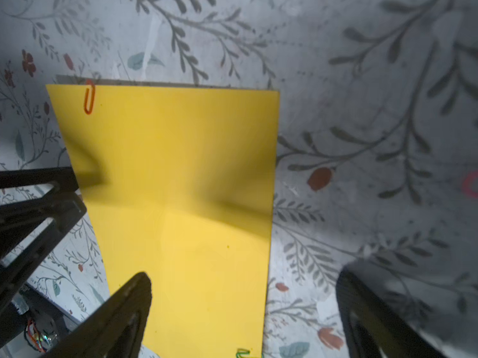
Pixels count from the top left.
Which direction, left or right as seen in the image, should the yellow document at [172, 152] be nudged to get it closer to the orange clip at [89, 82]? left
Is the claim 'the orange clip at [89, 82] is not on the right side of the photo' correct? yes
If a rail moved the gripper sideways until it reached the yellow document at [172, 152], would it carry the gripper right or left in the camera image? left
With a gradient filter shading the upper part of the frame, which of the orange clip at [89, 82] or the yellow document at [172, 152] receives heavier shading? the orange clip
